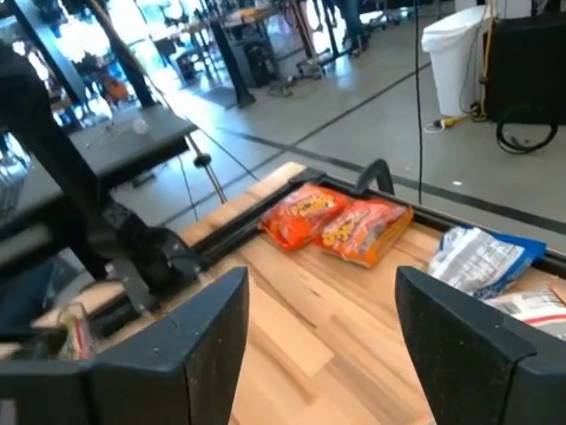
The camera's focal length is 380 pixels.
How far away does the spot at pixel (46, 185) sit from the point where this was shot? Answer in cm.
94 centimetres

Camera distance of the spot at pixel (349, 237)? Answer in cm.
58 centimetres

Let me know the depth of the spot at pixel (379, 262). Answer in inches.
22 inches

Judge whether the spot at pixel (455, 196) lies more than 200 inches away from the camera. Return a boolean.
False

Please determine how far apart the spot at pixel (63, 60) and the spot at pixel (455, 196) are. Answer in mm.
1767 millimetres

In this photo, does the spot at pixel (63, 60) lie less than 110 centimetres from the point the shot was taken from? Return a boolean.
True

